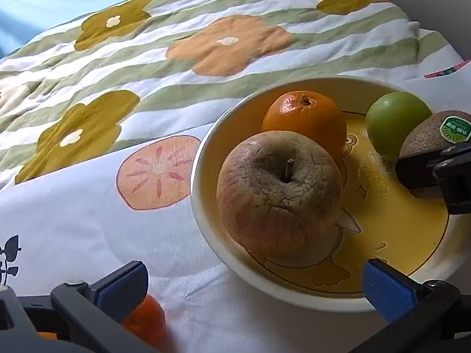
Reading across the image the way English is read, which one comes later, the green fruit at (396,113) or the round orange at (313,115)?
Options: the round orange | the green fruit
the green fruit
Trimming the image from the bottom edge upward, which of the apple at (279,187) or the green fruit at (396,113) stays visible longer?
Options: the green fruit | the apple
the green fruit
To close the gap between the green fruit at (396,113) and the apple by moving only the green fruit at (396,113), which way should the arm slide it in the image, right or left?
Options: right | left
left
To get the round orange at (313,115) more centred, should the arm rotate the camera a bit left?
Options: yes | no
no
